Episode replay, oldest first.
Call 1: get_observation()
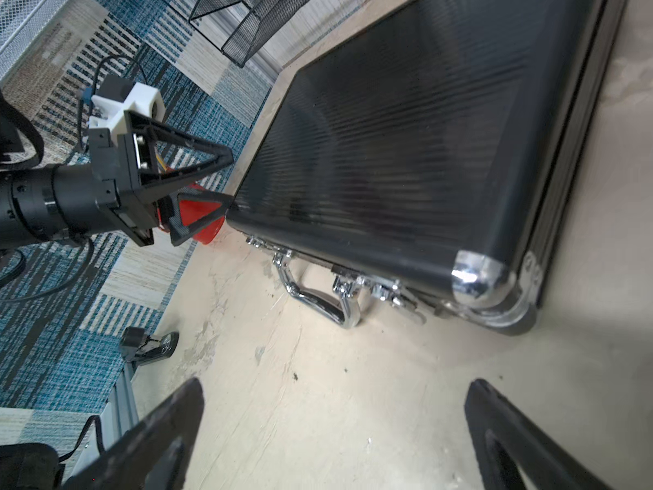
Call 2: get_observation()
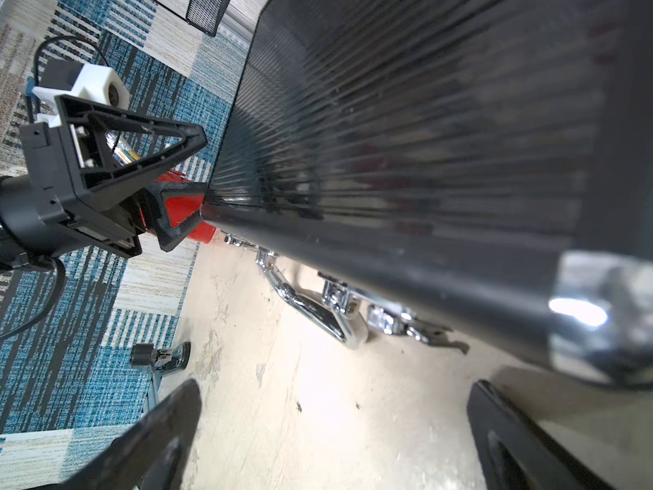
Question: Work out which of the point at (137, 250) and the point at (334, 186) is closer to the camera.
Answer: The point at (334, 186) is nearer the lens.

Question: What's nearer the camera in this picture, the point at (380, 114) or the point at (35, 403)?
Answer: The point at (380, 114), by the look of it.

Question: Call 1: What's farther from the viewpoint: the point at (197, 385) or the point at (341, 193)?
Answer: The point at (341, 193), by depth.

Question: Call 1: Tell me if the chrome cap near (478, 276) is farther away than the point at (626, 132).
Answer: Nope.

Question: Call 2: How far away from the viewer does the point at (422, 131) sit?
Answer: Looks like 7.2 centimeters.

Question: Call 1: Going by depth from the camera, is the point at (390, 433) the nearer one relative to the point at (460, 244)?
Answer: Nope.

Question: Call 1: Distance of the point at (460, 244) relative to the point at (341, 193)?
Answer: They're about 8.7 centimeters apart.

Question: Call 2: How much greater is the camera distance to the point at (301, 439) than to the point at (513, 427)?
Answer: Roughly 9.7 centimeters farther from the camera.

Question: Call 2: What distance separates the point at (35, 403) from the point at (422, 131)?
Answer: Around 74.4 centimeters.

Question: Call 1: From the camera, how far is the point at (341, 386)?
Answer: Approximately 19.6 centimeters.

